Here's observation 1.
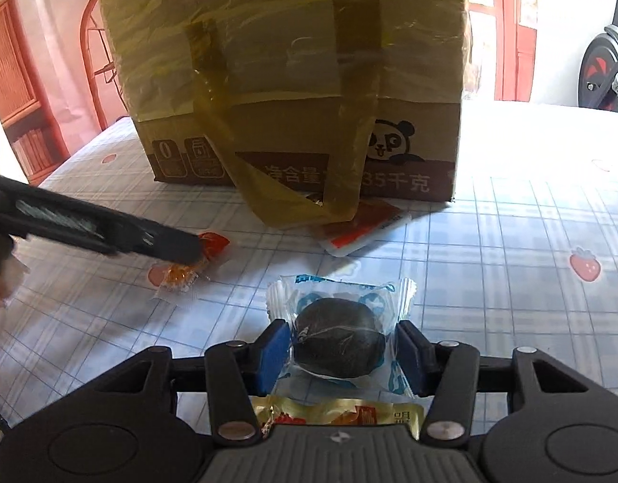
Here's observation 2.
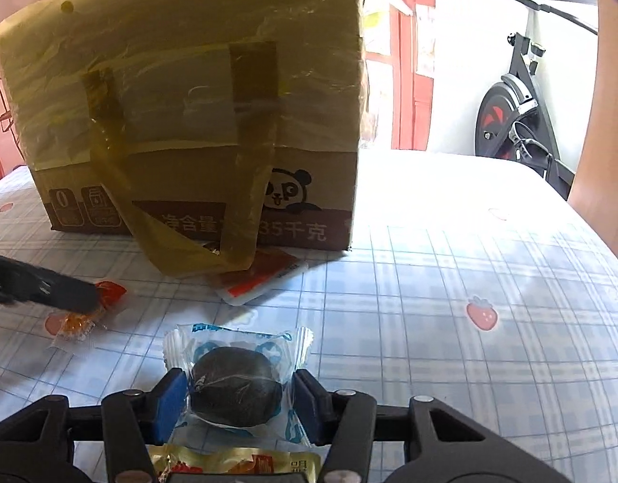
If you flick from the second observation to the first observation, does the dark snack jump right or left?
right
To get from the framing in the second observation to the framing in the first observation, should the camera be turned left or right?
left
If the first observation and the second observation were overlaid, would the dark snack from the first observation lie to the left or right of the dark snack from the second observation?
right
